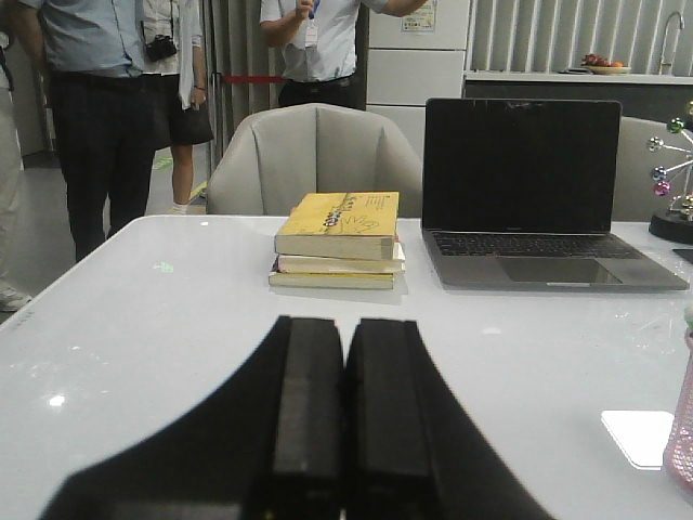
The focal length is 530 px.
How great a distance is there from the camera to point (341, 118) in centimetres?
117.5

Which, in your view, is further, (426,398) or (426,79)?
(426,79)

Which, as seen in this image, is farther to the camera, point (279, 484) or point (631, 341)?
point (631, 341)

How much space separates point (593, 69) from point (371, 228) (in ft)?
10.00

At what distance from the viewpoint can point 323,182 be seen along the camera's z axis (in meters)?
1.19

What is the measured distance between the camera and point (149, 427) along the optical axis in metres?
0.40

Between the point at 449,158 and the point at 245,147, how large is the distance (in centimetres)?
48.0

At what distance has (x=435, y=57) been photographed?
2.99 m

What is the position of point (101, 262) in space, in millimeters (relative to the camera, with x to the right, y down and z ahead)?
(-328, 36, 711)

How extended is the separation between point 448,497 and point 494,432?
0.37 metres

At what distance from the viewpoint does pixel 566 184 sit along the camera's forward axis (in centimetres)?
82.1

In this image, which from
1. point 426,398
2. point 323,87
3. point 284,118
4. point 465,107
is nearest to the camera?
point 426,398

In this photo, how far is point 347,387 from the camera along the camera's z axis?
3.84 inches

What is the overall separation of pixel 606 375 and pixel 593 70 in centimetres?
314.7

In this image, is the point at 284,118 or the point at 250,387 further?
the point at 284,118

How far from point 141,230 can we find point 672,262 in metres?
0.78

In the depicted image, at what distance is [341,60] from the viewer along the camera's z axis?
226.8 centimetres

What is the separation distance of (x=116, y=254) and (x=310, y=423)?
0.73 meters

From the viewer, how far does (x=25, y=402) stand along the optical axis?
42.6 centimetres

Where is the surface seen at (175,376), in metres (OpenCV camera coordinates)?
(-0.149, 0.122, 0.464)

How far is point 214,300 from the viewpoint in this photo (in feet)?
1.99

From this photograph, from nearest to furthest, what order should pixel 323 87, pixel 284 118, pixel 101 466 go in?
pixel 101 466 → pixel 284 118 → pixel 323 87

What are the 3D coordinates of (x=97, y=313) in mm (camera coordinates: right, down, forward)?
(-268, 83, 574)
